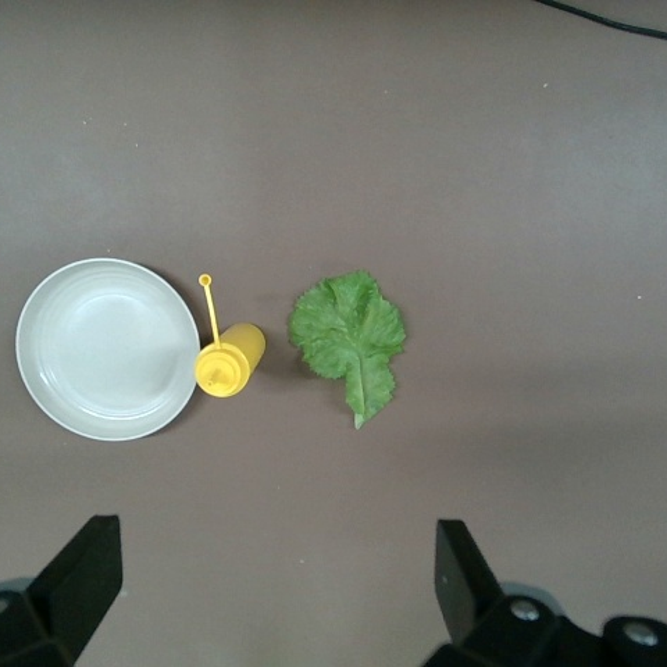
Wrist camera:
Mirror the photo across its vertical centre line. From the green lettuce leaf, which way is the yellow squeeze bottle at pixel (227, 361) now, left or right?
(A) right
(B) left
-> (A) right
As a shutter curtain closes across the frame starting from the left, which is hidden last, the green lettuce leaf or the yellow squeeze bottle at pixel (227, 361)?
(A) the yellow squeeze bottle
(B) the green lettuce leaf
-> (B) the green lettuce leaf
